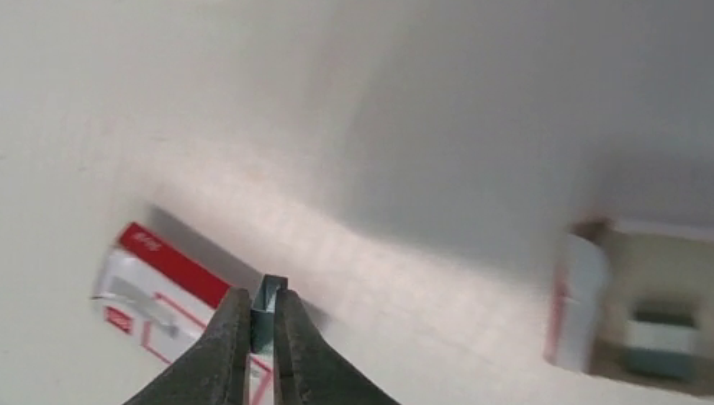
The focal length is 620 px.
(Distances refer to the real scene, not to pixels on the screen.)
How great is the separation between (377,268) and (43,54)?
124 mm

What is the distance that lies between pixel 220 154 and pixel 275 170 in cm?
1.8

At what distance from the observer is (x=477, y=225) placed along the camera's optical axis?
6.27 inches

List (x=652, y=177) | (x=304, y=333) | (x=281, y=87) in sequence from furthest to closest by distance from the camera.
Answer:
(x=281, y=87) → (x=652, y=177) → (x=304, y=333)

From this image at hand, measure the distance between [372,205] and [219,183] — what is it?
46mm

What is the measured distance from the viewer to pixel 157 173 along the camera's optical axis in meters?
0.186

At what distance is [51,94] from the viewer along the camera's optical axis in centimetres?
19.0

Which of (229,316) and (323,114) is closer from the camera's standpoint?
(229,316)

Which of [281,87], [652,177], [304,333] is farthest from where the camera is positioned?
[281,87]

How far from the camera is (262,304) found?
0.430 feet

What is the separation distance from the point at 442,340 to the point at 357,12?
0.089 metres

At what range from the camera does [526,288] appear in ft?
0.525

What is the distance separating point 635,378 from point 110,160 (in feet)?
0.520

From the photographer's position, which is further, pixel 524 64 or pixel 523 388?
pixel 523 388

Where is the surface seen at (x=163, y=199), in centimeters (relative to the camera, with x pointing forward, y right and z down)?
(18.8, -6.1, -0.1)

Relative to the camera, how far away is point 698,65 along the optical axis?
5.32 inches

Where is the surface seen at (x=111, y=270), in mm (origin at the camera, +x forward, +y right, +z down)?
(180, -75, 21)

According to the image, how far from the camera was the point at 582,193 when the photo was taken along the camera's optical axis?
5.88 inches

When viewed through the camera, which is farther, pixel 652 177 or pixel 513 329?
pixel 513 329

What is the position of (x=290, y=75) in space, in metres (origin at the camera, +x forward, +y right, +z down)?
(0.163, -0.018, -0.033)

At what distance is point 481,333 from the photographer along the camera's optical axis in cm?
16.7

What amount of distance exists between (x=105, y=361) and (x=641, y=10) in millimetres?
198

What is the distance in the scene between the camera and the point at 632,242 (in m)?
0.147
